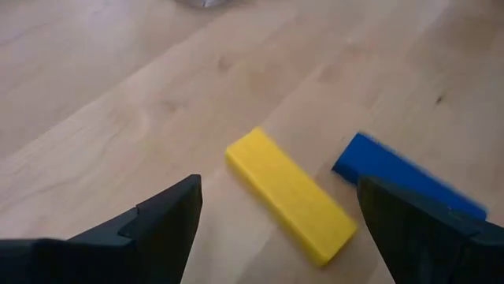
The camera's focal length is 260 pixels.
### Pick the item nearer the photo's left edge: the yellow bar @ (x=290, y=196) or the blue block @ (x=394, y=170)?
The yellow bar.

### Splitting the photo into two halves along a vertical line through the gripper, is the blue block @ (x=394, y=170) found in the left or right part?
Right.

